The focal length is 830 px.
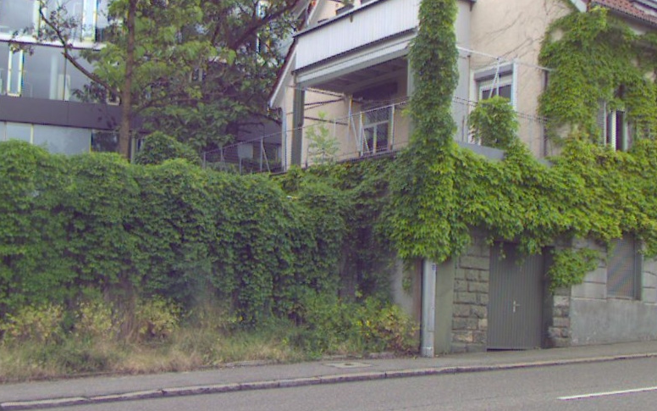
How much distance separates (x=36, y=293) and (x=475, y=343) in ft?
28.4

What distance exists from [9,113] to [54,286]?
24.8 metres

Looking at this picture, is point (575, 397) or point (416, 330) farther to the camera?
point (416, 330)

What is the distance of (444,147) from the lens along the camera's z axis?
52.6 ft

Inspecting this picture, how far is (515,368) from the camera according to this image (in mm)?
13466

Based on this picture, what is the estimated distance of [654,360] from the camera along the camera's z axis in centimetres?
1476

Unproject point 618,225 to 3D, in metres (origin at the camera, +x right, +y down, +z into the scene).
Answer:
(6.44, 0.48, 20.24)

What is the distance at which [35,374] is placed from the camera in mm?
10786

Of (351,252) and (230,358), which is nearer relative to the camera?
(230,358)

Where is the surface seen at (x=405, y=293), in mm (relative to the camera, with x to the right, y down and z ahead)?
(1359, 1552, 15635)

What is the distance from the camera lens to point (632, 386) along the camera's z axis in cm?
1122

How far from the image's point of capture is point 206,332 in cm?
1365

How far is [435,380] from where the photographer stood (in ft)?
38.6

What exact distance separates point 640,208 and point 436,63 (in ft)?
24.7

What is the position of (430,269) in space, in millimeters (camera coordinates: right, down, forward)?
(1834, 1153, 15965)

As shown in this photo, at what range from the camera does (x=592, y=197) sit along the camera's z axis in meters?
19.1

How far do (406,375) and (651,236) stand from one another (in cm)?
1038

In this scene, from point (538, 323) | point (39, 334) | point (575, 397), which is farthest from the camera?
point (538, 323)

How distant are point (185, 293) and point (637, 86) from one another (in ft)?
39.3

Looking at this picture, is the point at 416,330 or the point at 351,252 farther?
the point at 351,252

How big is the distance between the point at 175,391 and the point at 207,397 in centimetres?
79

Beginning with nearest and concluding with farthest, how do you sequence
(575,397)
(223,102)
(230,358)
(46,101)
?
(575,397) < (230,358) < (223,102) < (46,101)

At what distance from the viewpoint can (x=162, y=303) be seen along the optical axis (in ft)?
44.1
